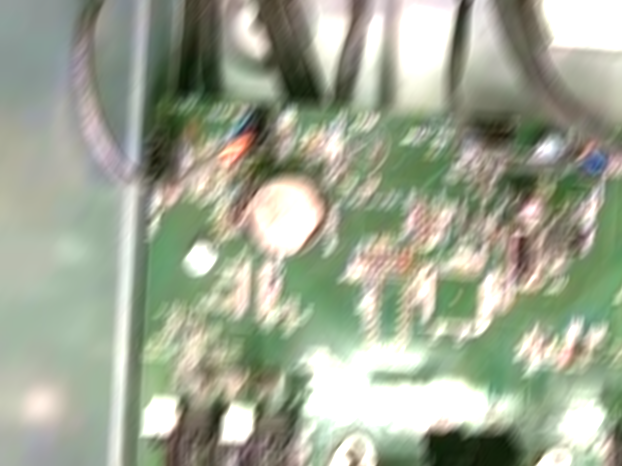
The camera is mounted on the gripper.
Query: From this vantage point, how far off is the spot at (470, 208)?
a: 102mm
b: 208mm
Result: b
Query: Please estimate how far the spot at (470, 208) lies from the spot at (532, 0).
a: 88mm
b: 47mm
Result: a
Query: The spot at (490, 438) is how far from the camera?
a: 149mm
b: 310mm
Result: a
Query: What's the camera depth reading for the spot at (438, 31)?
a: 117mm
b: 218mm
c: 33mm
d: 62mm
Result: b
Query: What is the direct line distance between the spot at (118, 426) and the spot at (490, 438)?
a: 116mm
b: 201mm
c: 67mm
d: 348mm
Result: a
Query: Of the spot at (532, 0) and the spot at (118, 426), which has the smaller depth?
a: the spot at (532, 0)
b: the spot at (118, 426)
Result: a
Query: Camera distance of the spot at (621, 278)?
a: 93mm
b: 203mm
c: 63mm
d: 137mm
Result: b
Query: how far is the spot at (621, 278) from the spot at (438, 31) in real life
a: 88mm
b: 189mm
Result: a
